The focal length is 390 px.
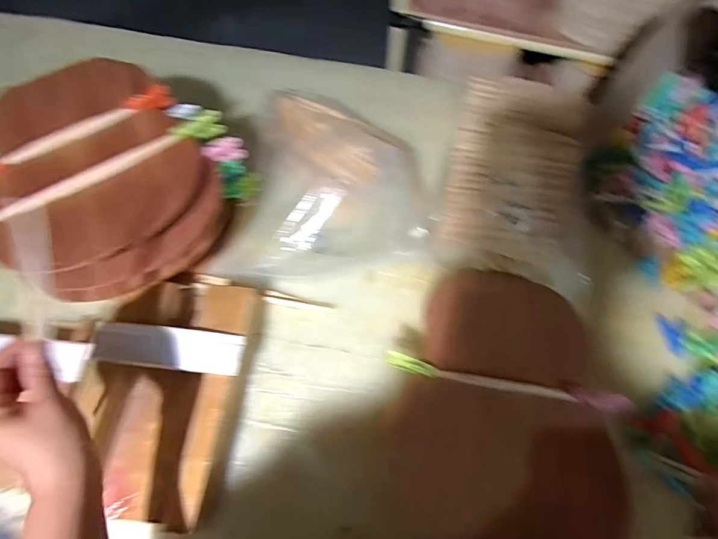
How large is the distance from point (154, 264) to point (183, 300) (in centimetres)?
9.3

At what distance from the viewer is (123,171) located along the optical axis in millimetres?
437

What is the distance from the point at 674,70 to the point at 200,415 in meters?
0.854

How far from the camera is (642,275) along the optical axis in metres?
0.581

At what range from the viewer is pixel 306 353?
20.83 inches

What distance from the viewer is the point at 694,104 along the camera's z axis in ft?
1.973

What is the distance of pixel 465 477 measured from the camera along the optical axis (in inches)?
15.75

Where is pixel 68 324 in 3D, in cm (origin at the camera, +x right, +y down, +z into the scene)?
(-36.7, 7.0, 49.0)

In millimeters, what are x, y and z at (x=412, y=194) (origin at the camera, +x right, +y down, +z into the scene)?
(90, -127, 657)

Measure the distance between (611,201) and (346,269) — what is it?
442 millimetres

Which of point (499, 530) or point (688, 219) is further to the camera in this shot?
point (688, 219)

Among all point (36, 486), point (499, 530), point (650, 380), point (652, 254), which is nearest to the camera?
point (36, 486)

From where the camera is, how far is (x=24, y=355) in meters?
0.321

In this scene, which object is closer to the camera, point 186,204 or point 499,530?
point 499,530

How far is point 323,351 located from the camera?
1.744ft

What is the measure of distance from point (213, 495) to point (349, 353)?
230 mm

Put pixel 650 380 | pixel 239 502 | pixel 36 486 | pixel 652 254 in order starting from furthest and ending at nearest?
1. pixel 652 254
2. pixel 650 380
3. pixel 239 502
4. pixel 36 486

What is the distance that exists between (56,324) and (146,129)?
26.3cm

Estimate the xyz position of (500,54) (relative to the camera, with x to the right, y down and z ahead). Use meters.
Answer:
(0.301, -0.458, 0.828)

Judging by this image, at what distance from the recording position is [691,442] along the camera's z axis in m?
0.479

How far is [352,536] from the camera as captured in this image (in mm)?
443

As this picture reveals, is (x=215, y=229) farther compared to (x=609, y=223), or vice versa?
(x=609, y=223)

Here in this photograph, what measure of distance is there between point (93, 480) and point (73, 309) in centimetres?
26.1
